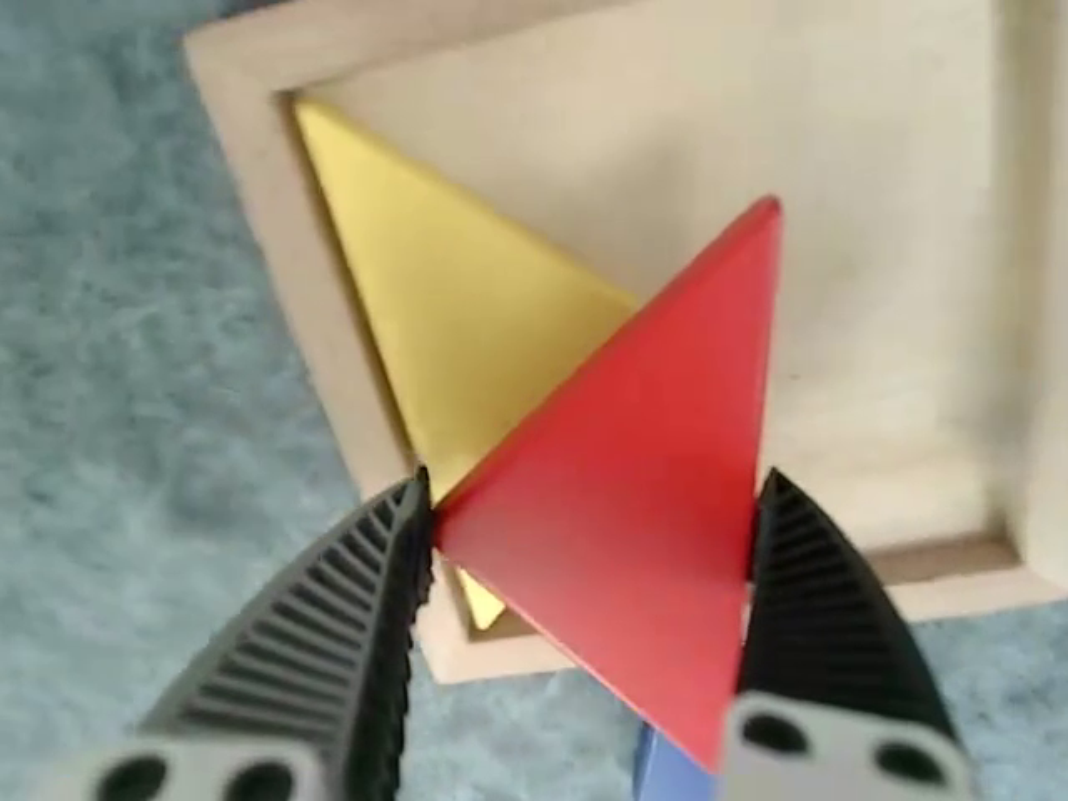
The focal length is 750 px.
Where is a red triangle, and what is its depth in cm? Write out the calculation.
Position in the image: (606, 518)
Edges: (488, 458), (753, 484)
Span in the image = sqrt((753 - 488)^2 + (484 - 458)^2) = 266 px
Physical span: about 3.9 cm
Distance from the camera = focal length * physical span / span in the image = 750 * 3.9 / 266 = 11.0 cm
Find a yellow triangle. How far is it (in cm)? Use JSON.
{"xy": [484, 316], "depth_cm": 11.6}
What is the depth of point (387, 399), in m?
0.125
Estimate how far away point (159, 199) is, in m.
0.121
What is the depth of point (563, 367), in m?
0.120
